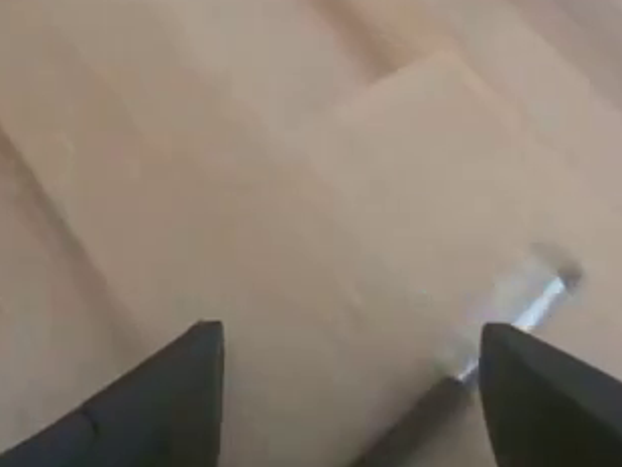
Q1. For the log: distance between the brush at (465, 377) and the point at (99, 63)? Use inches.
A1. about 3.6in

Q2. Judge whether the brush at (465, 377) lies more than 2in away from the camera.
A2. yes

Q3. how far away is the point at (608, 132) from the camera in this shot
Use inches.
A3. about 5.7in

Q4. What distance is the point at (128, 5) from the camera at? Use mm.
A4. about 136mm

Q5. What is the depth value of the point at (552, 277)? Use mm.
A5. about 127mm

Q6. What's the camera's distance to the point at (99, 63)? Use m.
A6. about 0.129m

